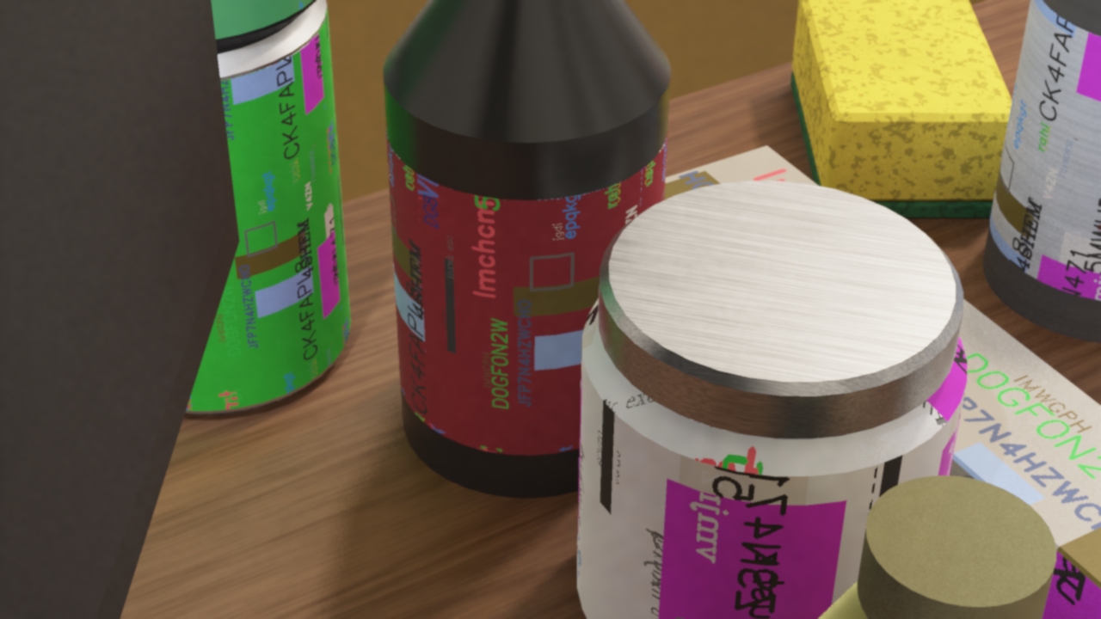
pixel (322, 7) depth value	17.8 inches
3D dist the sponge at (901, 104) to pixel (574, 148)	7.2 inches
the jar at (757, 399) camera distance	13.8 inches
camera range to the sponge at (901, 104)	21.7 inches
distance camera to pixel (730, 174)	20.5 inches
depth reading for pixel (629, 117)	16.0 inches
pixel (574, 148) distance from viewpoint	15.8 inches
